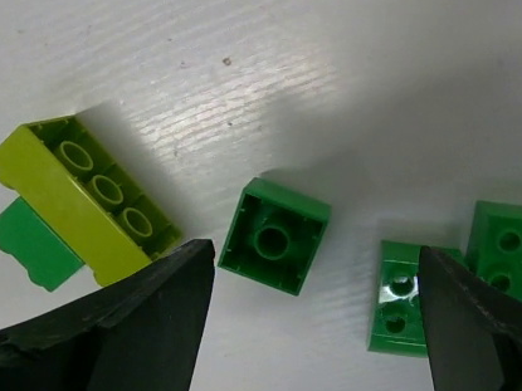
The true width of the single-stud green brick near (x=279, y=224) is 31 millimetres.
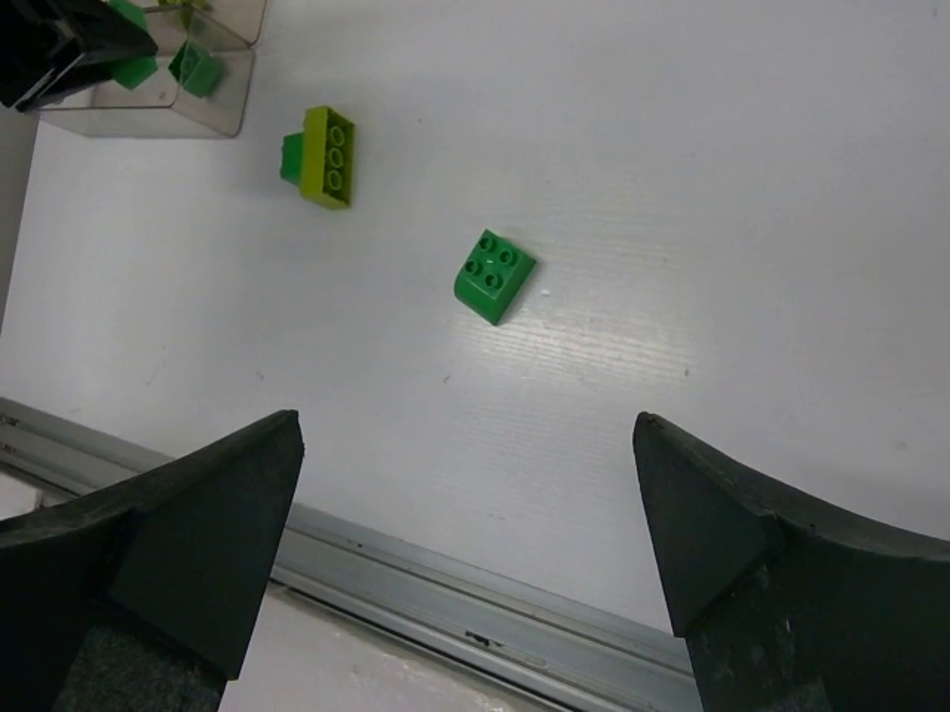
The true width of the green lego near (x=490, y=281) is 36 millimetres.
